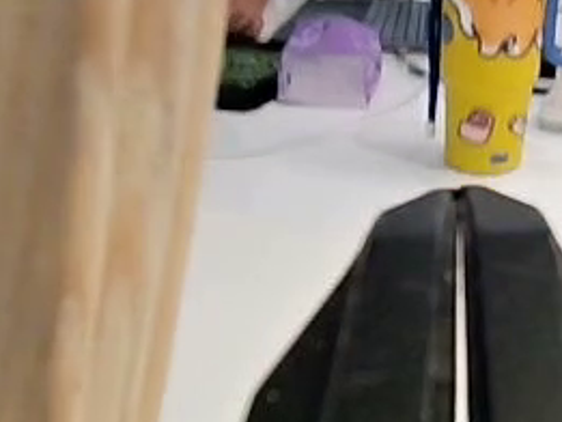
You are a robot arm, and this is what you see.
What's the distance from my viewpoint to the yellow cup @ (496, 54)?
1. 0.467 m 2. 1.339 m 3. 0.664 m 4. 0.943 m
1
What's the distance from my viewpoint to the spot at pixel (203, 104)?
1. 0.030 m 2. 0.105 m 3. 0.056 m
2
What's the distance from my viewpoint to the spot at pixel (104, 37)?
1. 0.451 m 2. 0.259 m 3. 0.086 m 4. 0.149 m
3
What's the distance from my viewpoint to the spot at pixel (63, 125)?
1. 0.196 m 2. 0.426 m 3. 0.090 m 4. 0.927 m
3
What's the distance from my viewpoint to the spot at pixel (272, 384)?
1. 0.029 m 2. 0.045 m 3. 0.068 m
3
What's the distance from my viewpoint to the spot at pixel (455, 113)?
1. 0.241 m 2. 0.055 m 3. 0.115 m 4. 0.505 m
4
